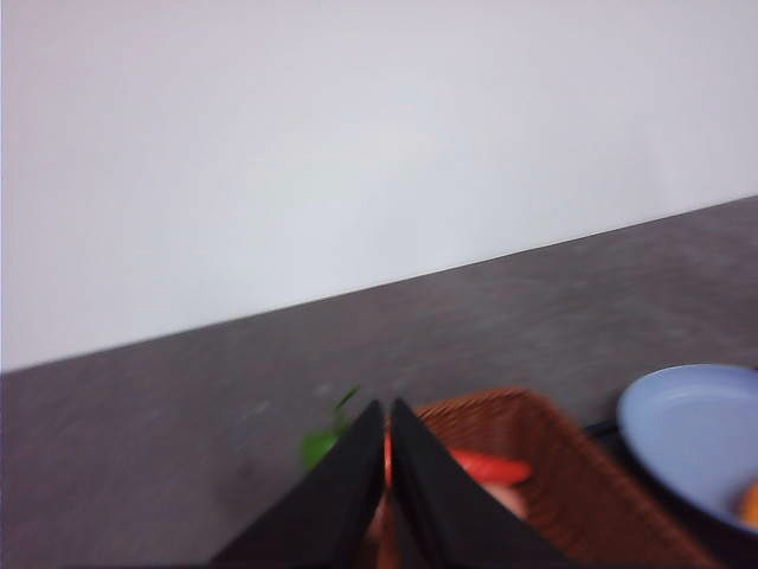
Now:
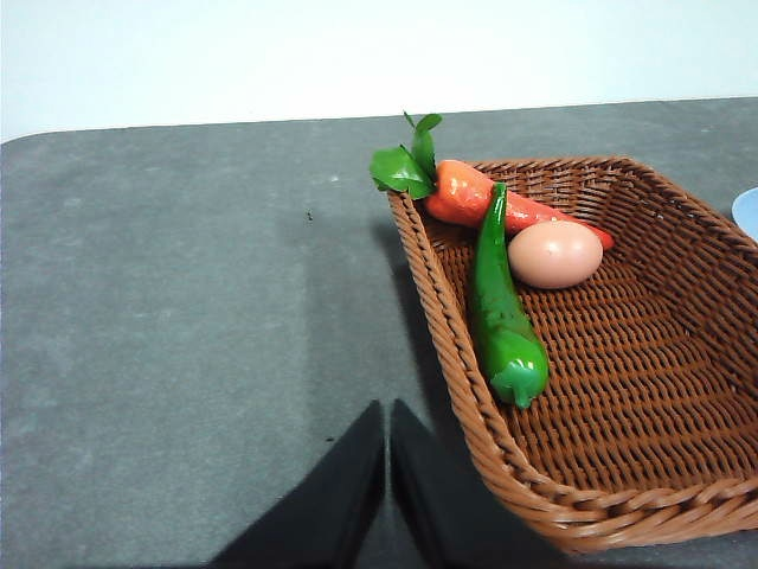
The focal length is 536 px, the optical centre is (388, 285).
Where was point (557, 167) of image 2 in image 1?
[470, 406]
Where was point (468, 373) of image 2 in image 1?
out of view
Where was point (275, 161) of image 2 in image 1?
[199, 392]
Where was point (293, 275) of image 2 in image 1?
hidden
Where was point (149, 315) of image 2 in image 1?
out of view
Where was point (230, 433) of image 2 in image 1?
out of view
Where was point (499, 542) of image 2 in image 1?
on the gripper
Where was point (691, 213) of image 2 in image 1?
[588, 460]
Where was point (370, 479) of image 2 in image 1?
on the gripper
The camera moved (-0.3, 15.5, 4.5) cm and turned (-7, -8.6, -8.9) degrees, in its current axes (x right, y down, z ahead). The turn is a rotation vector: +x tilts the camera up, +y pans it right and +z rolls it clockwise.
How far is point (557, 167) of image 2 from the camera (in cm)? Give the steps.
In image 1: (470, 406)
Lens distortion: small
With the camera's turn undone = (470, 406) rotated by (7, 8.6, 8.9) degrees = (537, 359)
Disparity in y = 359 - 167 = 192 px
Pixels from centre = 359 - 285 = 74 px
Depth = (focal length * move down - pixels from centre * move ahead) / disparity = (536 * 15.5 - 74 * 4.5) / 192 = (8308 - 333) / 192 = 7975 / 192 = 41.5 cm
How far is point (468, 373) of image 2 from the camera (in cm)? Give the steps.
In image 1: out of view, so can't triangulate
Depth ~ 21.5 cm
